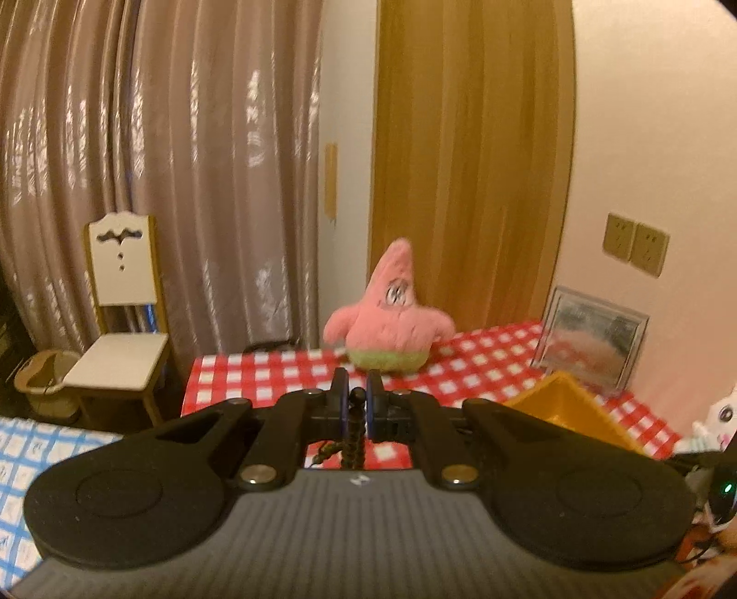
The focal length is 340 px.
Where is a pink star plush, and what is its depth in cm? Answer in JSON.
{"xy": [387, 331], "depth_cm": 57.5}
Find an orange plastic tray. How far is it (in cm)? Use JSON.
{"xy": [556, 400], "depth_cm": 43.7}
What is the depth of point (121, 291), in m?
1.220
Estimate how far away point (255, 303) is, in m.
1.518
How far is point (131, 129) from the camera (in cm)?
104.5
